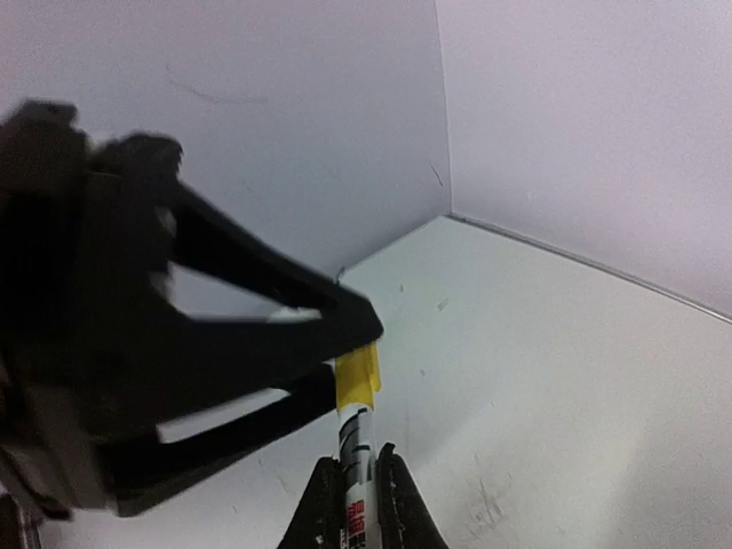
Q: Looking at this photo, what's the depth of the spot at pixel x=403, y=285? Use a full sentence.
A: In camera coordinates, the spot at pixel x=403, y=285 has a depth of 51.0 centimeters.
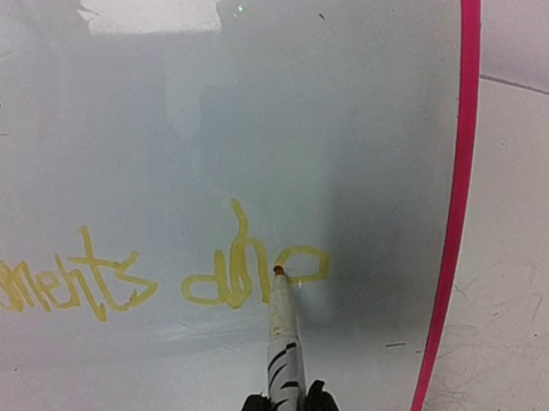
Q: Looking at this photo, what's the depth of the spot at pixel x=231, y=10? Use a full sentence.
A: In camera coordinates, the spot at pixel x=231, y=10 has a depth of 10.4 centimeters.
